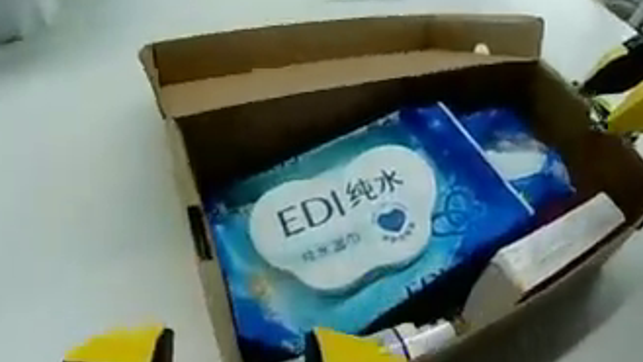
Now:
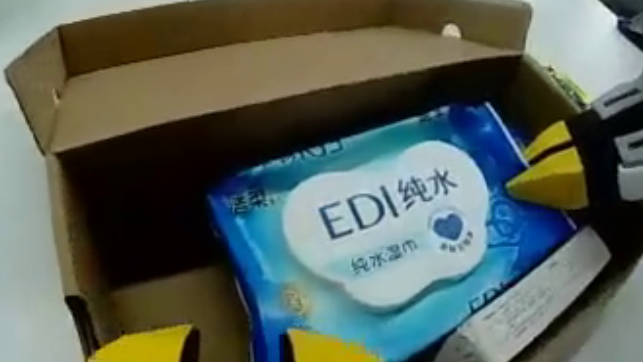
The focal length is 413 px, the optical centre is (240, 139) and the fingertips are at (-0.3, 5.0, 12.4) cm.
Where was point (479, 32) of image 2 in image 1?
[503, 46]
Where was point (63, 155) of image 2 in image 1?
[181, 120]
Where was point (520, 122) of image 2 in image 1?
[538, 117]
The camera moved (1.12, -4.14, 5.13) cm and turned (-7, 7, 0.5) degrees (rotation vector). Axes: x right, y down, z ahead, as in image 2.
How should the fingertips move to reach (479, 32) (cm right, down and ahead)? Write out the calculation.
In image 1: (503, 46)
Lens distortion: too large to triangulate
Depth ≈ 26.8 cm
Right of the camera ≈ 18.1 cm
Down from the camera ≈ -8.2 cm
Offset = (right, down, depth) − fingertips = (18.1, -8.2, 26.8) − (-0.3, 5.0, 12.4) = (18.4, -13.2, 14.4) cm
If I closed now, would that point be between the fingertips? no
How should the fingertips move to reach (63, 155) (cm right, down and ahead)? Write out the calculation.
In image 1: (181, 120)
Lens distortion: small
Without the rotation = (181, 120) rotated by (7, -7, -0.5) degrees = (127, 68)
Disparity in y = 68 − 155 = -87 px
Pixels from centre = 68 − 139 = -71 px
Depth = (focal length × move down − pixels from centre × move ahead) ÷ disparity = (413 × (-4.14) − (-71) × 5.13) ÷ (-87) = (-1709.82 − (-364.23)) ÷ (-87) = -1345.59 ÷ (-87) = 15.5 cm
Right of the camera ≈ -7.1 cm
Down from the camera ≈ 0.6 cm
Offset = (right, down, depth) − fingertips = (-7.1, 0.6, 15.5) − (-0.3, 5.0, 12.4) = (-6.8, -4.4, 3.1) cm
If I closed now, would that point be between the fingertips? no
